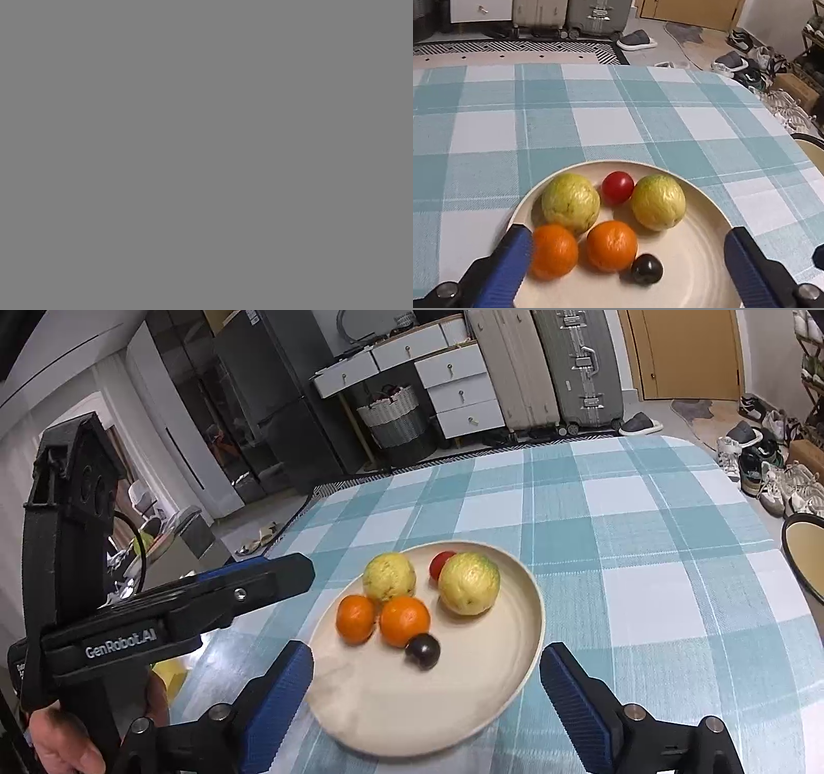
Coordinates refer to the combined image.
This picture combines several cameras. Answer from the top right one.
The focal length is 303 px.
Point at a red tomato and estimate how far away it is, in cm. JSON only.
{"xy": [618, 187], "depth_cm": 29.5}
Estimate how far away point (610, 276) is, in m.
0.249
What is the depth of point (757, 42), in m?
2.232
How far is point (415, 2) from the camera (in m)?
1.202
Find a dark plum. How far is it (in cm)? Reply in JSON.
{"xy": [646, 268], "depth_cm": 24.0}
